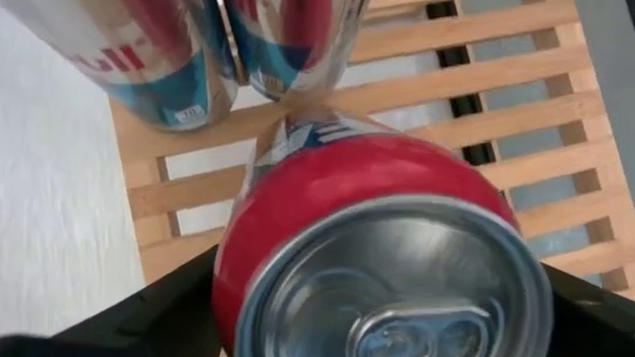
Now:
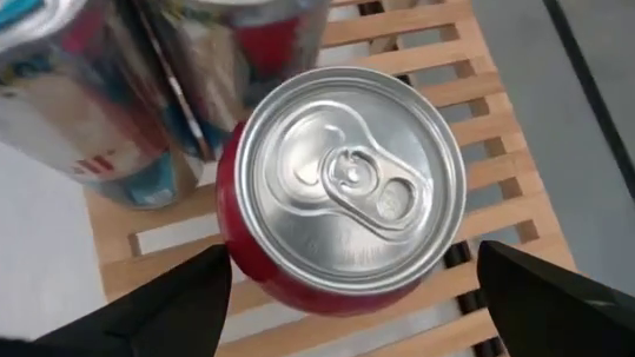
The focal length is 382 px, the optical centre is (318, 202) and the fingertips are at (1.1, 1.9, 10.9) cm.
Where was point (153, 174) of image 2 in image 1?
[186, 82]
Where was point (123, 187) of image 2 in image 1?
[153, 97]
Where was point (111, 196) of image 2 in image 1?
[137, 109]
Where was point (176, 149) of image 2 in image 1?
[210, 60]
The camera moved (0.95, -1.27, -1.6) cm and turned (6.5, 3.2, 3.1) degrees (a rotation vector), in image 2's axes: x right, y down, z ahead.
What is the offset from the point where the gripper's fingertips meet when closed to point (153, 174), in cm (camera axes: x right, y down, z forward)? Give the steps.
Match in image 1: (186, 82)
Lens distortion: small
Corrected for the turn = (186, 82) rotated by (-6.5, -3.2, -3.1) degrees = (161, 134)
Disparity in y = 134 - 174 = -40 px
Pixels from centre = 134 - 202 = -68 px
Depth = (focal length × move down - pixels from centre × move ahead) / disparity = (382 × (-1.27) - (-68) × (-1.6)) / (-40) = (-485.14 - 108.8) / (-40) = -593.94 / (-40) = 14.8 cm
Right of the camera = (x - centre x) × depth / focal length = (153 - 318) × 14.8 / 382 = -6.4 cm
Down from the camera = (y - centre y) × depth / focal length = (174 - 202) × 14.8 / 382 = -1.1 cm
From the fingertips = (right, down, depth) - fingertips = (-6.4, -1.1, 14.8) - (1.1, 1.9, 10.9) = (-7.5, -3.0, 3.9) cm
Would the fingertips close on that exact spot? no
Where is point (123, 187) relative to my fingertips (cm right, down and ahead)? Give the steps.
Match in image 1: (153, 97)
Lens distortion: small
Corrected for the turn = (153, 97) rotated by (-6.5, -3.2, -3.1) degrees = (127, 150)
Disparity in y = 150 - 187 = -37 px
Pixels from centre = 150 - 202 = -52 px
Depth = (focal length × move down - pixels from centre × move ahead) / disparity = (382 × (-1.27) - (-52) × (-1.6)) / (-37) = (-485.14 - 83.2) / (-37) = -568.34 / (-37) = 15.4 cm
Right of the camera = (x - centre x) × depth / focal length = (123 - 318) × 15.4 / 382 = -7.9 cm
Down from the camera = (y - centre y) × depth / focal length = (187 - 202) × 15.4 / 382 = -0.6 cm
From the fingertips = (right, down, depth) - fingertips = (-7.9, -0.6, 15.4) - (1.1, 1.9, 10.9) = (-9.0, -2.5, 4.5) cm
Would the fingertips close on that exact spot? no
